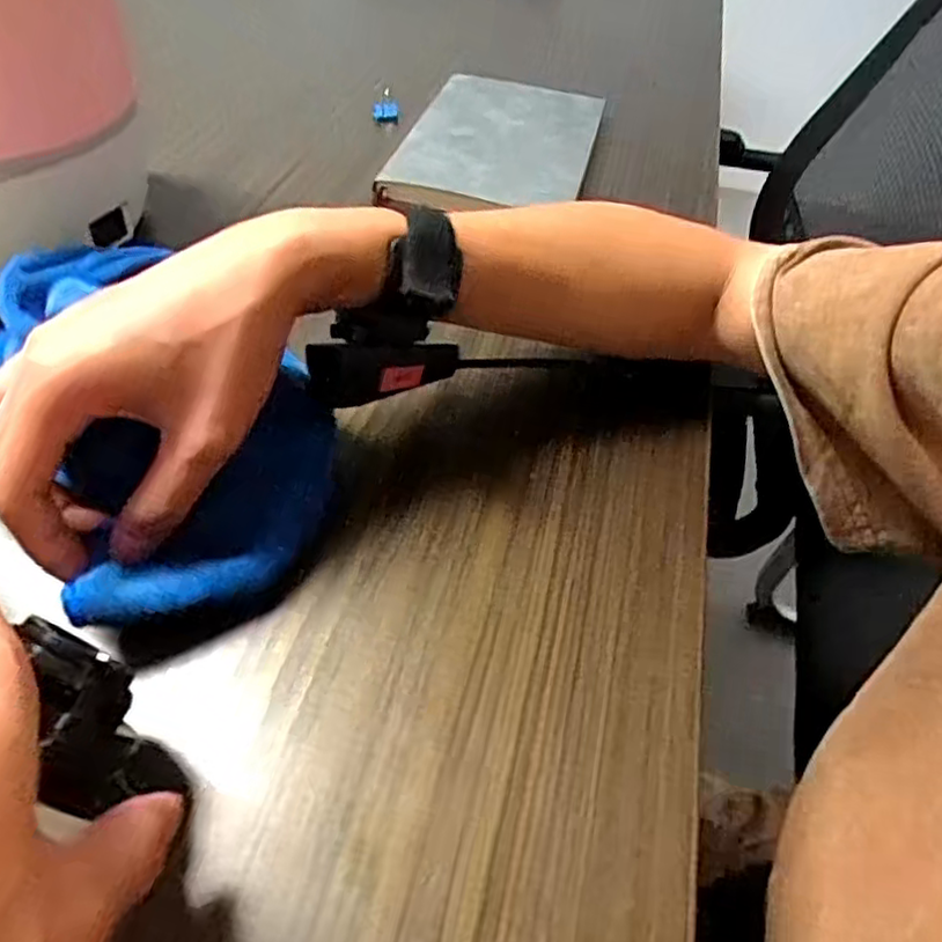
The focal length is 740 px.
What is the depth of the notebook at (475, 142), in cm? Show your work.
Opposite edges: (399, 143), (587, 173)
Physical size ≈ 15.5 cm
Size in the image = sqrt((587 - 399)^2 + (173 - 143)^2) = 190 px
Distance = focal length * physical size / size in the image = 740 * 15.5 / 190 = 60.4 cm
